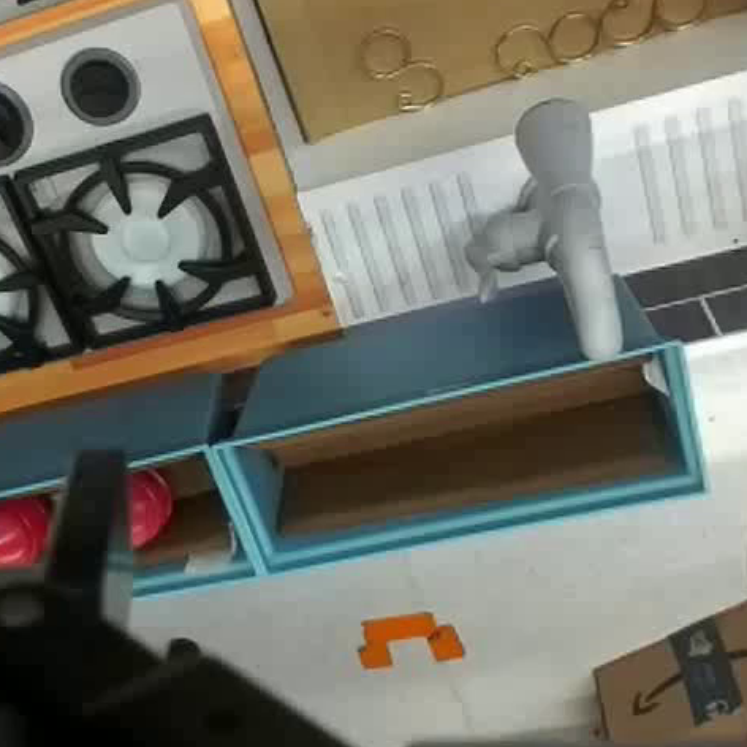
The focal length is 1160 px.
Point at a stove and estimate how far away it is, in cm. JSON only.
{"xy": [136, 212], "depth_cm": 79.1}
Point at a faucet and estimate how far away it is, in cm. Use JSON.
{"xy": [551, 228], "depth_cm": 53.2}
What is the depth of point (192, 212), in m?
0.79
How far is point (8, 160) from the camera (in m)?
0.79
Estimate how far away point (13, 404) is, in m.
0.90
